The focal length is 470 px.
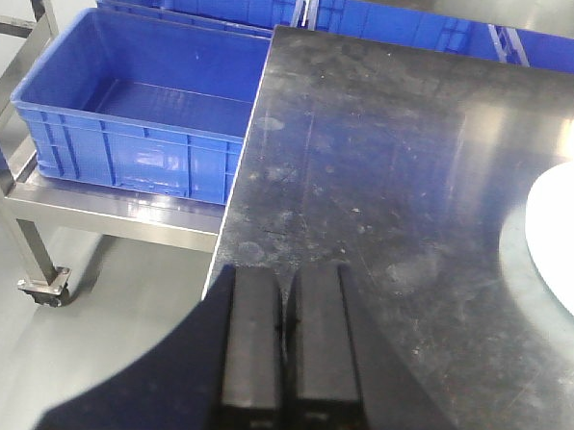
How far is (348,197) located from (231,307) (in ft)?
0.88

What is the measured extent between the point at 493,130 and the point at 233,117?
26.28 inches

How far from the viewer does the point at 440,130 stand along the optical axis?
0.43 meters

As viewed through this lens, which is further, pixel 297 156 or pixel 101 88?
pixel 101 88

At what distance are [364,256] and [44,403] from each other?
0.92 meters

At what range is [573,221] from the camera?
0.38 metres

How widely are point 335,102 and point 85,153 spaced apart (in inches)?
20.38

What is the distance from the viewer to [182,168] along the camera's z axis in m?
0.79

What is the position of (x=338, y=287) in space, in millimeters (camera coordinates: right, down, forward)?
(11, 16, 106)

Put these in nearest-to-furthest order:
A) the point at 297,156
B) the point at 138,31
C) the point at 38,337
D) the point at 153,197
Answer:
the point at 297,156 → the point at 153,197 → the point at 138,31 → the point at 38,337

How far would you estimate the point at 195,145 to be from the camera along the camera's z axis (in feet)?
2.43

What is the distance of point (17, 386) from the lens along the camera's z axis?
1.00m

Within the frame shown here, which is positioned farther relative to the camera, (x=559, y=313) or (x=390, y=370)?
(x=559, y=313)

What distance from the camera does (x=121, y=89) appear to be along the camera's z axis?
1.03 metres

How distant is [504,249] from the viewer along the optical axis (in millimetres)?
346

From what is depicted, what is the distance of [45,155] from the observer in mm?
798

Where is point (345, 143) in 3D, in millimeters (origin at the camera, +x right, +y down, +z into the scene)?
(48, -59, 398)

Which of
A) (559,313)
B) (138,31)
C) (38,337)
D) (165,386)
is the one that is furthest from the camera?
(38,337)

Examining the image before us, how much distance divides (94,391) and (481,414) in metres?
0.25

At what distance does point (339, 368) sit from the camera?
0.08m

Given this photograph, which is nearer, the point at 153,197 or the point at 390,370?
the point at 390,370

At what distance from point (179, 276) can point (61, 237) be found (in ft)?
1.11

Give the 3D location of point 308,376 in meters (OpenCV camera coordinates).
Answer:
(0.003, 0.026, 0.080)
